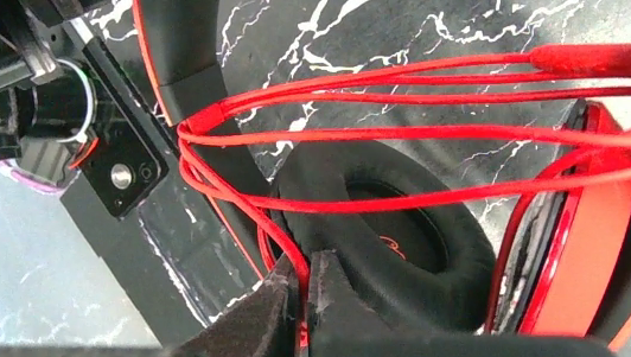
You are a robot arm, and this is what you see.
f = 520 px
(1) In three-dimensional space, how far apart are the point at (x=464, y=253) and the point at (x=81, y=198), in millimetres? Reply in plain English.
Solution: Measured in 3D, the distance from the point at (x=464, y=253) to the point at (x=81, y=198) is 371 mm.
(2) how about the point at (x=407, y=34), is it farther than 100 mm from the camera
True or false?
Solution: True.
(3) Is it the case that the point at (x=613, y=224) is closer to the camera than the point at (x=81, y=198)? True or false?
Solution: True.
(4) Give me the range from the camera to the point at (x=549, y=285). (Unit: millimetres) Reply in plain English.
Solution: From the viewpoint of this photo, the point at (x=549, y=285) is 115 mm away.
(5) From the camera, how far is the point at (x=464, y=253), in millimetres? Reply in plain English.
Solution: The picture puts the point at (x=464, y=253) at a depth of 178 mm.
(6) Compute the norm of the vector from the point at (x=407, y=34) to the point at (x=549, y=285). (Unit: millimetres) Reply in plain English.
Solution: The point at (x=407, y=34) and the point at (x=549, y=285) sit about 231 mm from each other.
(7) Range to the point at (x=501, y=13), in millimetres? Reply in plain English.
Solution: Measured from the camera, the point at (x=501, y=13) is 293 mm away.
